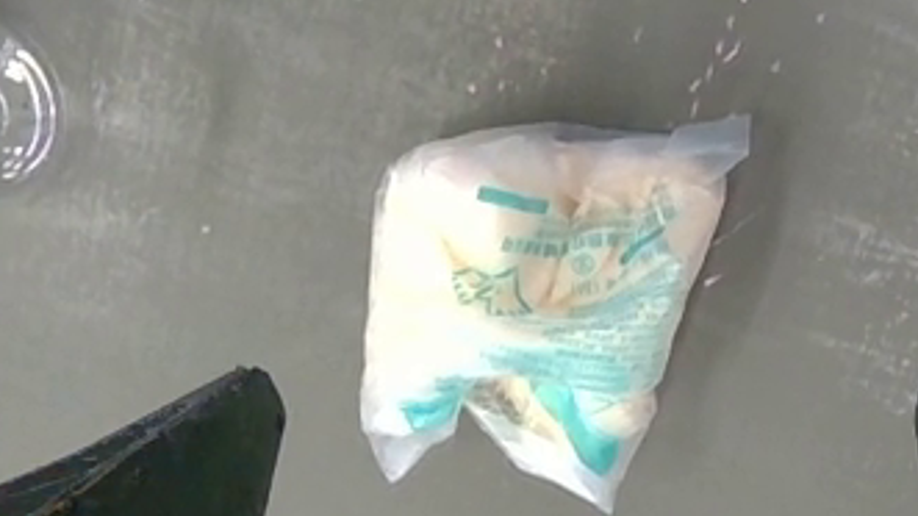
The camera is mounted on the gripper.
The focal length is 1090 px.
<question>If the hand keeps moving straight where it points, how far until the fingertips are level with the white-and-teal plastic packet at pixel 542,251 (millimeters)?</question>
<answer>77 mm</answer>
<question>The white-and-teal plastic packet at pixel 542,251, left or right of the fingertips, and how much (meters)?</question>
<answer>Left: 0.014 m</answer>
